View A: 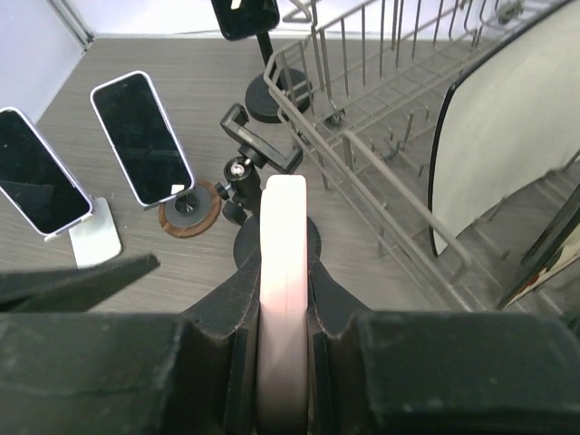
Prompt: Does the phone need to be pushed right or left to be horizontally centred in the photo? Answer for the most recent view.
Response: right

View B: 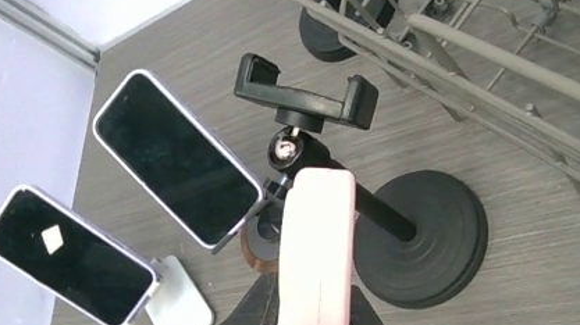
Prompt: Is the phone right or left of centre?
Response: left

